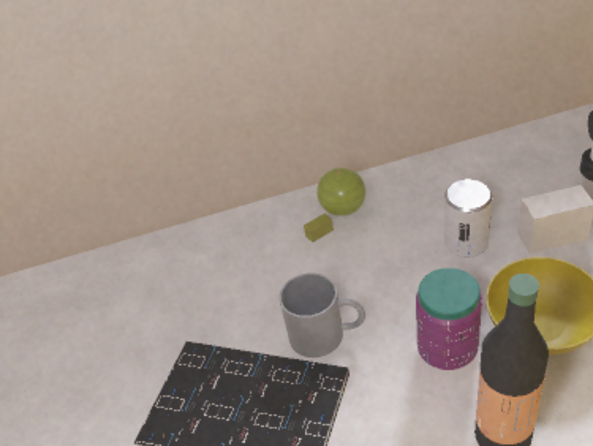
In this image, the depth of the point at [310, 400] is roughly 96.9cm.
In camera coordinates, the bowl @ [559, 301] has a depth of 103.8cm.
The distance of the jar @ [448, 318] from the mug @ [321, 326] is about 18.3cm.
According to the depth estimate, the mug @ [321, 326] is 99.6cm from the camera.
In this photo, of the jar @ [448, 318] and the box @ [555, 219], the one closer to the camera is the jar.
